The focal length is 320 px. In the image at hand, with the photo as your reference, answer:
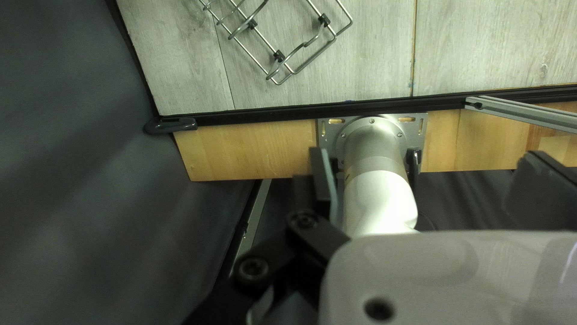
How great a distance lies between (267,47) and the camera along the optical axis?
53.2cm

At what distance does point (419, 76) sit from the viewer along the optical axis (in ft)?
1.704

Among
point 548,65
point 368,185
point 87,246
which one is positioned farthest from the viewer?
point 548,65

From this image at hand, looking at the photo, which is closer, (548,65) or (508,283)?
(508,283)

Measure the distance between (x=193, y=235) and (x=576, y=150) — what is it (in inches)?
28.06

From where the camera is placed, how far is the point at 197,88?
59.3 cm

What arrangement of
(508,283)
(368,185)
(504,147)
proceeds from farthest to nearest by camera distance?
1. (504,147)
2. (368,185)
3. (508,283)

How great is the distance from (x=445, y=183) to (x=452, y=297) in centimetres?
109.2

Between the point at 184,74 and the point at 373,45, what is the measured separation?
0.328 metres

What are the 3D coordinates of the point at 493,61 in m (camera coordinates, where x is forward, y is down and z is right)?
(0.490, -0.153, 0.315)

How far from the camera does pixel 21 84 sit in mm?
396

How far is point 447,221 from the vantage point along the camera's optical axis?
0.898m

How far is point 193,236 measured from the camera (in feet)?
2.227

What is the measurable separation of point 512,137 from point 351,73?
293mm

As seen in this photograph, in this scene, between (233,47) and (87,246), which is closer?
(87,246)

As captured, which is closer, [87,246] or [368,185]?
[368,185]

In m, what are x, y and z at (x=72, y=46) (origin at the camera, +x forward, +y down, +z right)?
(0.475, -0.170, -0.313)

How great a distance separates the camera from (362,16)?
48.7 cm

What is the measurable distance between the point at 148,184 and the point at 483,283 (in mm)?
592

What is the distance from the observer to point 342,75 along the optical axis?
1.768 ft

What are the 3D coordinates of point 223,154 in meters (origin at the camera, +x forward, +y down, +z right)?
(0.665, -0.016, -0.129)

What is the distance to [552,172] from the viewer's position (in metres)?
0.125

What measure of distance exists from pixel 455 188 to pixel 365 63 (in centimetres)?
68.2
